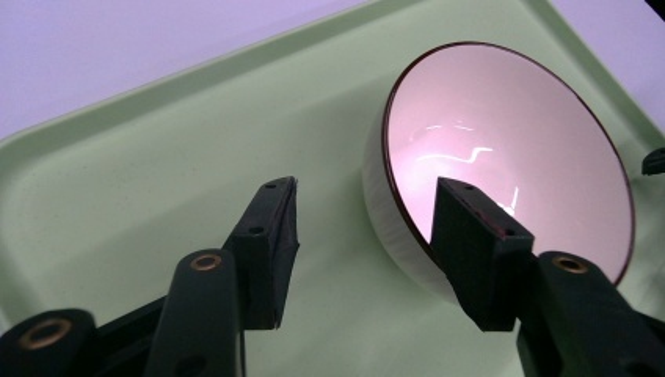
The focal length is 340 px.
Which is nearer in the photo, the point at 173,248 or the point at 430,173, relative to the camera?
the point at 173,248

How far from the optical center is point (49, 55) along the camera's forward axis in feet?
0.520

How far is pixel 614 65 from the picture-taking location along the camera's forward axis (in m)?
0.301

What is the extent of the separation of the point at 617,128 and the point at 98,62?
14.07 inches

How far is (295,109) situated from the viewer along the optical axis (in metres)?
0.188

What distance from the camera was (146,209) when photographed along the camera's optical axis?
14.9cm

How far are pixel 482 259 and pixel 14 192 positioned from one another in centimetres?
17.1

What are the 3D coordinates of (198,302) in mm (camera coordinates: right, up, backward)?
(-23, -20, -59)

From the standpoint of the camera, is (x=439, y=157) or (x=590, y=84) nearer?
(x=439, y=157)

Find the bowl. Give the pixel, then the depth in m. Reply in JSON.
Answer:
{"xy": [510, 148], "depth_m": 0.181}

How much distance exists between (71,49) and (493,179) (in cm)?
22.3

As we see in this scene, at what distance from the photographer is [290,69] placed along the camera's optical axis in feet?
0.641

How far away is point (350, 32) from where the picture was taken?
0.717 ft

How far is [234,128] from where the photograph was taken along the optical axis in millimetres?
173

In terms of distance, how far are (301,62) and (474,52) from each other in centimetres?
9.5

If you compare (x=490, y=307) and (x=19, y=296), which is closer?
(x=490, y=307)

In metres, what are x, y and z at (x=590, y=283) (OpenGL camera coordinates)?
(0.048, -0.018, -0.063)

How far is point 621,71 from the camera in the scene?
0.990ft
